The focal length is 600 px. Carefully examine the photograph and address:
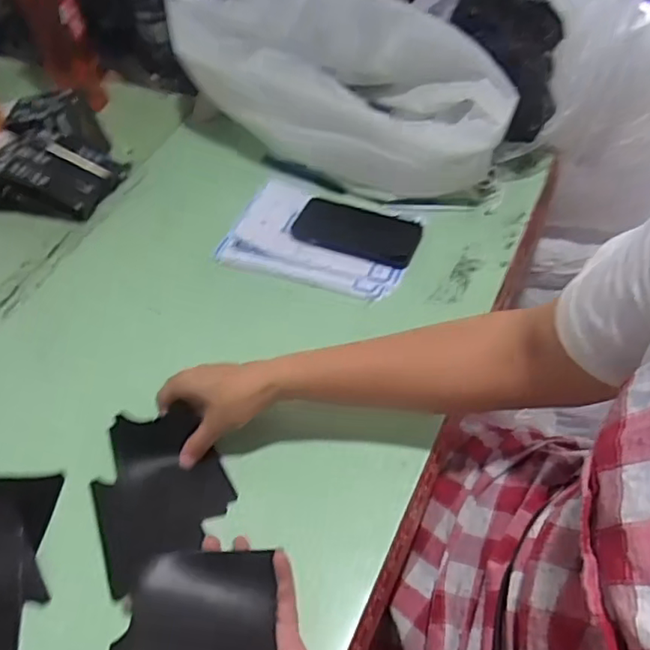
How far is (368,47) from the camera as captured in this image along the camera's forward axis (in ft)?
2.443

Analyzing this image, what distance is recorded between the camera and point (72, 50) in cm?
87.1

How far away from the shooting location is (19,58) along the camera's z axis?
107.7 cm

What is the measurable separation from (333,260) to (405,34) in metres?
0.271

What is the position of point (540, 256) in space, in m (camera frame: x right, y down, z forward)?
(0.318, -0.099, 0.920)

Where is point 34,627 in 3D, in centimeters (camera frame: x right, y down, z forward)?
(-24.1, 25.0, 46.2)

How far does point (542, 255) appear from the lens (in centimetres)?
91.9

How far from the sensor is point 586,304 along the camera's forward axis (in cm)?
38.6

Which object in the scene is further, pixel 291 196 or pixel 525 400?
pixel 291 196

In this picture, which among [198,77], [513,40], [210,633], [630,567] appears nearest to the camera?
[630,567]

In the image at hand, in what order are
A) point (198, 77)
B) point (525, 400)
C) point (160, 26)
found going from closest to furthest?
1. point (525, 400)
2. point (198, 77)
3. point (160, 26)

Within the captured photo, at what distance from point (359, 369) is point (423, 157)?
314 mm

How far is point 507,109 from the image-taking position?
2.213 ft

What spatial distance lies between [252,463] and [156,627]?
179 millimetres

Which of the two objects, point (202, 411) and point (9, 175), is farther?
point (9, 175)

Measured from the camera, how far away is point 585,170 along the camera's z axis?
809 millimetres

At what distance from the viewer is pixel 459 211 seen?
0.749m

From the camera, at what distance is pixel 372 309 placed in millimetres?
668

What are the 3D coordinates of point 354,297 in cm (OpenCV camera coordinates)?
(3.2, -2.9, 67.3)

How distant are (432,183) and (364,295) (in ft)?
0.553

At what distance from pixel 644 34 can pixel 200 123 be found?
573 mm

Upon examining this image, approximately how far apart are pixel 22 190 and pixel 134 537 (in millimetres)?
492

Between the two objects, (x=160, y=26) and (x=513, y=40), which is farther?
(x=160, y=26)
